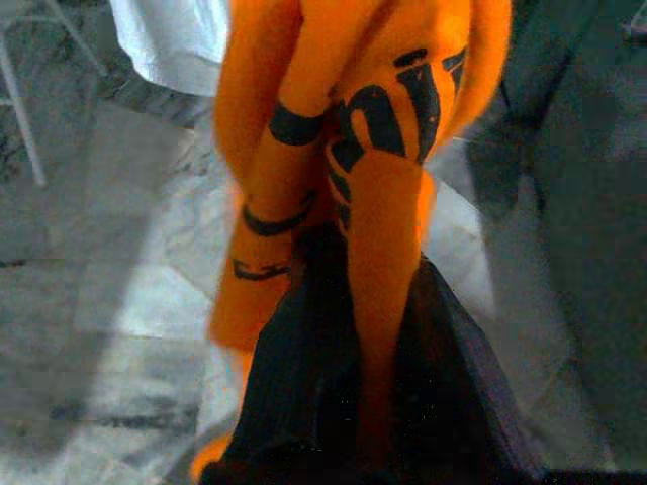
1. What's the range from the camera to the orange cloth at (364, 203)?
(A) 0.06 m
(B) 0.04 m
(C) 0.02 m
(A)
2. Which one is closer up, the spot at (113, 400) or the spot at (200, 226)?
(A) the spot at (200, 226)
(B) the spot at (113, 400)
(B)
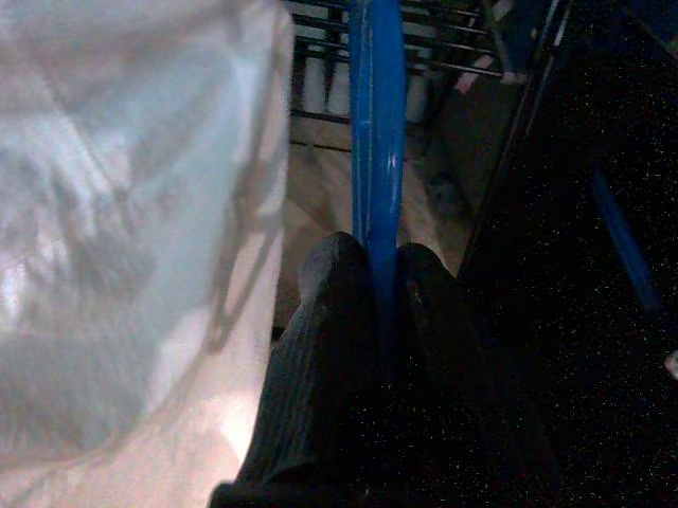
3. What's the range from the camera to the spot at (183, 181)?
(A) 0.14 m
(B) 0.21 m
(B)
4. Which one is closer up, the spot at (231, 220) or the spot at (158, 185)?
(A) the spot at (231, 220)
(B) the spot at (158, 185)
(B)
